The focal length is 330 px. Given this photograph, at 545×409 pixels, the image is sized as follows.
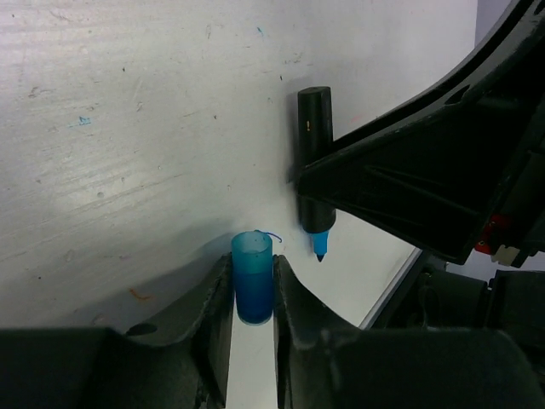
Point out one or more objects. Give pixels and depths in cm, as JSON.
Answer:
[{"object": "black marker", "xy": [314, 129], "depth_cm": 15.9}]

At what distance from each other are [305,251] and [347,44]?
0.130 metres

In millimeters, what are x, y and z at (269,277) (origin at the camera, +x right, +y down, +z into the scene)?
(-3, 27, 129)

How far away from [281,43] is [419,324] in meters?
0.283

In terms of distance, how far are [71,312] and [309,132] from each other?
12.0 cm

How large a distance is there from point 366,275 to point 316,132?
0.161 meters

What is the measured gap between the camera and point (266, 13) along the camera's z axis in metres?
0.149

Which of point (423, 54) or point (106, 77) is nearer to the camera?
point (106, 77)

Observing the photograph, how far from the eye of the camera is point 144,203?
0.118 m

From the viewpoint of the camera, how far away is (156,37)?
11.2 centimetres

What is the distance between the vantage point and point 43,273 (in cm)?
9.7

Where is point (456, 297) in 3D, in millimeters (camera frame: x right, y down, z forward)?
(174, 88, 319)

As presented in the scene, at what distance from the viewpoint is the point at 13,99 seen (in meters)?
0.086

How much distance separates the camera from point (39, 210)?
94 mm

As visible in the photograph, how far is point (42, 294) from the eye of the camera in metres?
0.098

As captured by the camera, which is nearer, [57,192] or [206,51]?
[57,192]

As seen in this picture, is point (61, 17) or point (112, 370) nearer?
point (112, 370)

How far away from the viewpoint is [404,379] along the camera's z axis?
1.22 inches
